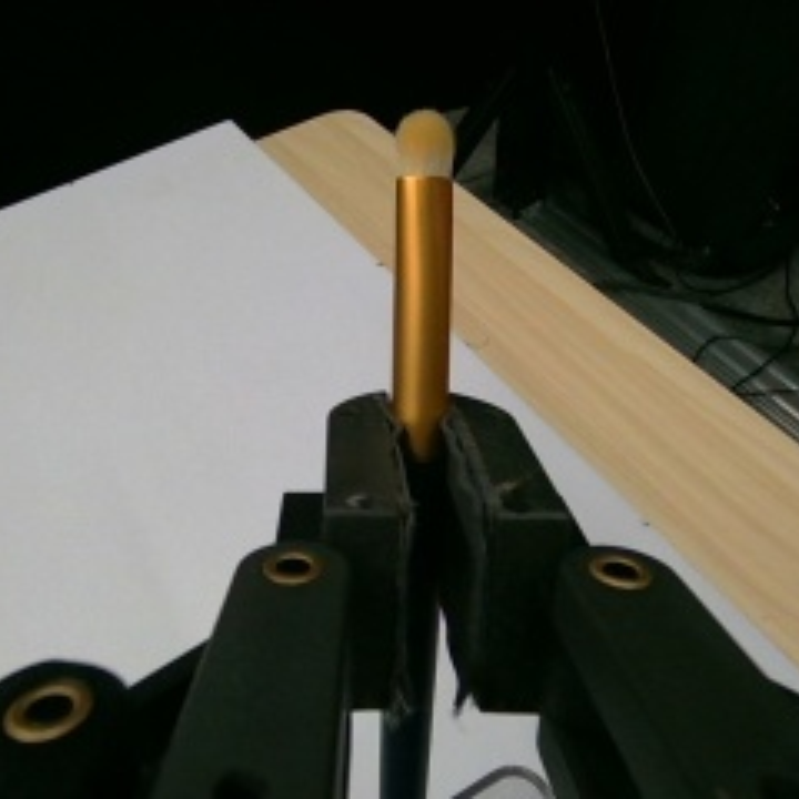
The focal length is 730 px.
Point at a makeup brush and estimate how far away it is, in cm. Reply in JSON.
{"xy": [424, 131], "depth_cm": 9.2}
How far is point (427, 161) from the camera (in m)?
0.091
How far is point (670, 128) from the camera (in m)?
1.239
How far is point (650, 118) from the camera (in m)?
1.254
